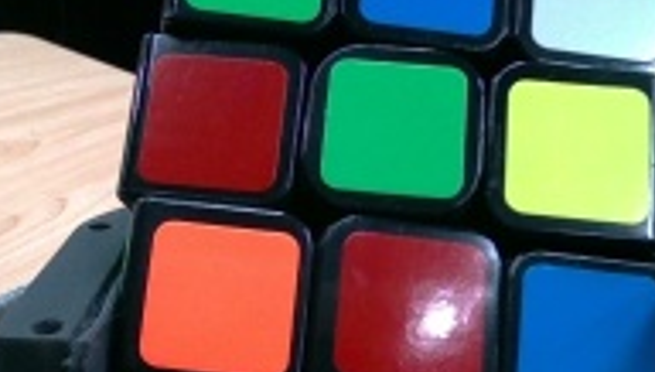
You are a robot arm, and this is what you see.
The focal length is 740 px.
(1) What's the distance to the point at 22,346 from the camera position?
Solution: It's 2.8 in away.
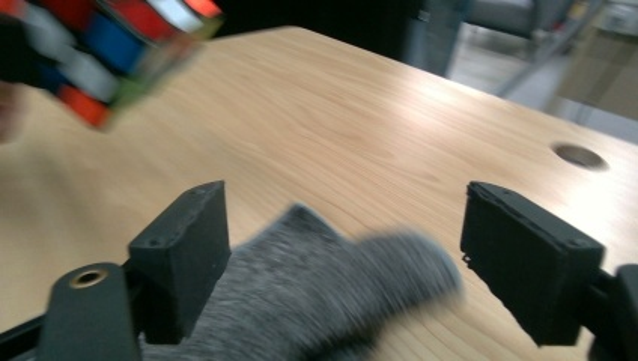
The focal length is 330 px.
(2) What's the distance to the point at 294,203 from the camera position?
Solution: It's 10.2 in away.
